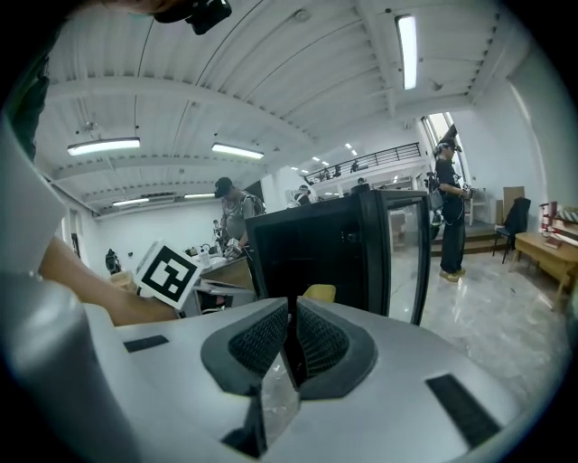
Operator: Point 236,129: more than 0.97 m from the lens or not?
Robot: yes
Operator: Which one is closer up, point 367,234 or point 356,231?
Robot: Point 367,234 is closer.
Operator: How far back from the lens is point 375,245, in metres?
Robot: 0.24 m or so.
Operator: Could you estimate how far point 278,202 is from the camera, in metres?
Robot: Its depth is about 4.19 m.
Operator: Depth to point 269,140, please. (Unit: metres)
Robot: 2.82 m from the camera.
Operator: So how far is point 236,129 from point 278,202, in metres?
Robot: Estimated: 2.38 m.
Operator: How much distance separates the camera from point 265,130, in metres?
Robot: Point 265,130 sits about 2.40 m away.
